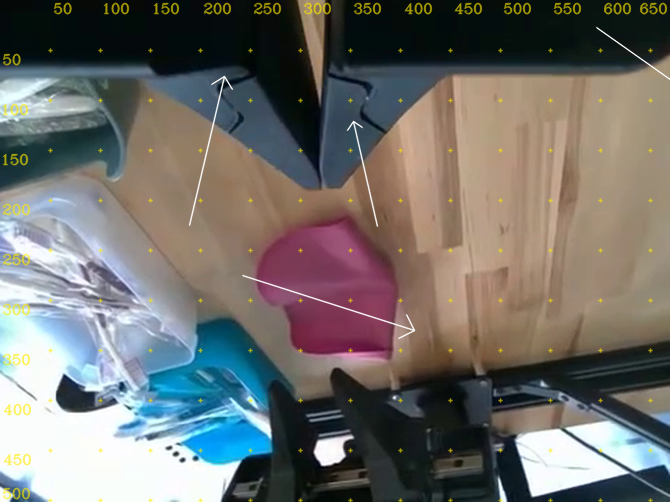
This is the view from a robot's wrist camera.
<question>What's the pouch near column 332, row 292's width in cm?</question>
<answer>13.5 centimetres</answer>
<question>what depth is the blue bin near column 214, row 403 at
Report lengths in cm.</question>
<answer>49.8 centimetres</answer>
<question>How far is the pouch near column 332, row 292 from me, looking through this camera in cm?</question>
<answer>43.5 centimetres</answer>
